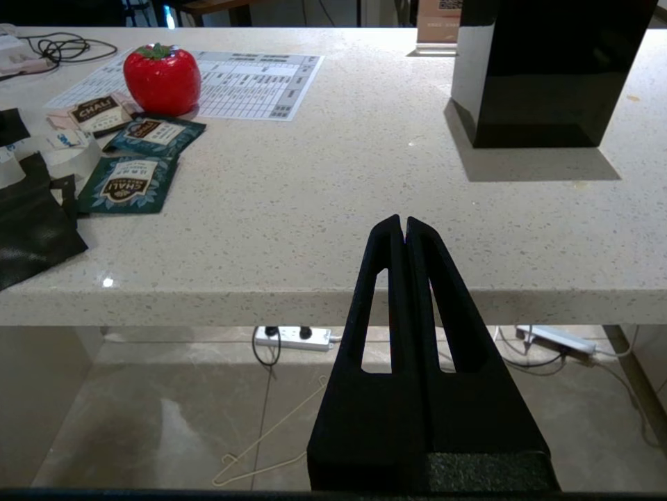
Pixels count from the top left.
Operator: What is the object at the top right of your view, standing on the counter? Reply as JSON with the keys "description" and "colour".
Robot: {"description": "a glossy box-shaped object", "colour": "black"}
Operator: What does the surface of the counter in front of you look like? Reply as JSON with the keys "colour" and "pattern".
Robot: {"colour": "off-white", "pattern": "speckled"}
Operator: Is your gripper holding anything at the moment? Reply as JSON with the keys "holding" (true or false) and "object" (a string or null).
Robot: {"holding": false, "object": null}
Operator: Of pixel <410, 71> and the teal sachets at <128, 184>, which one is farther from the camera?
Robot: Pixel <410, 71>
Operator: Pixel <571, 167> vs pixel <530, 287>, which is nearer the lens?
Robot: Pixel <530, 287>
